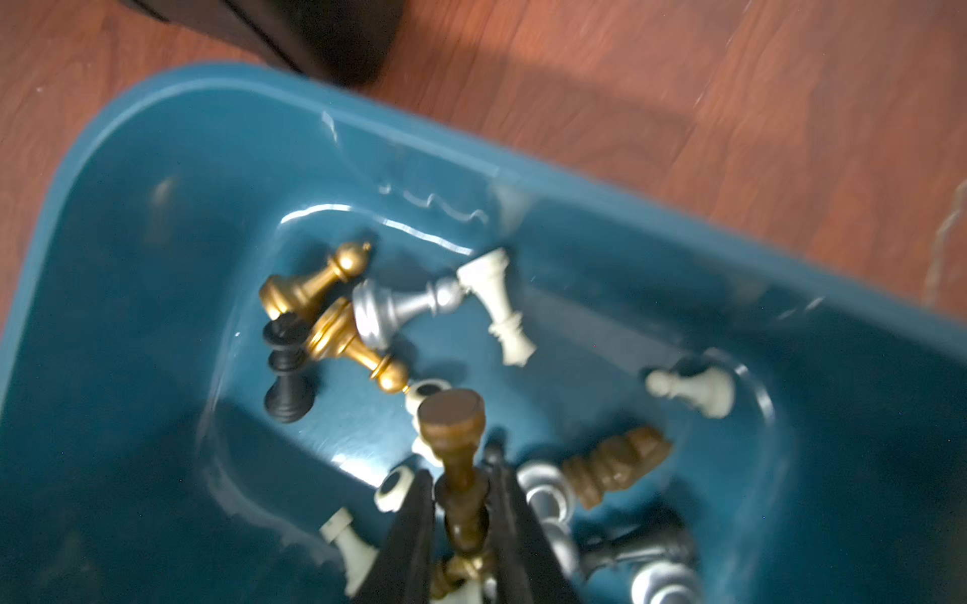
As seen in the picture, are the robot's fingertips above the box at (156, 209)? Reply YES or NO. NO.
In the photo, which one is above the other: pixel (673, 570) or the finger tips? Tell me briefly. In the photo, the finger tips are above pixel (673, 570).
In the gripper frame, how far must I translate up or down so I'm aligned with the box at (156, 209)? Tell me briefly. A correction of 0.06m up.
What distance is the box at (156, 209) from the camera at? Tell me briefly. Its depth is about 0.10m.
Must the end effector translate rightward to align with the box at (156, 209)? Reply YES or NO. NO
